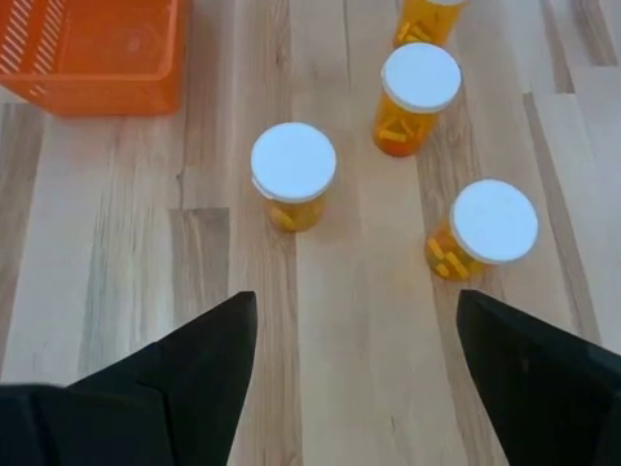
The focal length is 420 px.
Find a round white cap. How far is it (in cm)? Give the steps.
Position in the image: (419, 71)
Endpoints: (383, 77), (461, 77)
Size in pixels = 461 - 383 = 78 px
Physical size ≈ 4.6 cm
Depth = focal length × physical size / size in pixels = 420 × 4.6 / 78 = 24.8 cm
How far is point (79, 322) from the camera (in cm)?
25.3
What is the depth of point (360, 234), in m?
0.280
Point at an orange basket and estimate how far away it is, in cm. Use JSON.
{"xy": [83, 56], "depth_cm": 30.8}
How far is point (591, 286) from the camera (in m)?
0.278
